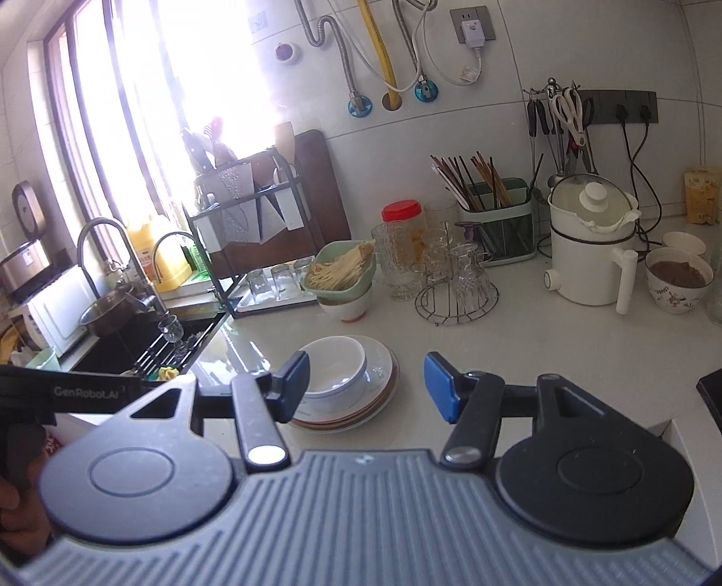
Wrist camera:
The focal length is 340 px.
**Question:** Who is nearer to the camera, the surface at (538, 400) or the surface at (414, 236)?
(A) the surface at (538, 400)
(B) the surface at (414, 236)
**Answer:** (A)

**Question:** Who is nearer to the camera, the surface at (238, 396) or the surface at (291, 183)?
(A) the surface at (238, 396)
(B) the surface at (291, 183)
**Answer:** (A)

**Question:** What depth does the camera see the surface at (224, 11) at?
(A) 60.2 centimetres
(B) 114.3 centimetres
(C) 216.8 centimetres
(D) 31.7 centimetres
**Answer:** (A)

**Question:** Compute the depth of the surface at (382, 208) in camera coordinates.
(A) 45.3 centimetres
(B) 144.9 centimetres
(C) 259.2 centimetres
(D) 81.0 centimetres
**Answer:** (D)

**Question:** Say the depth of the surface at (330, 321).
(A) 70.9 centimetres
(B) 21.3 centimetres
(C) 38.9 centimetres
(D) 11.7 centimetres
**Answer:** (A)

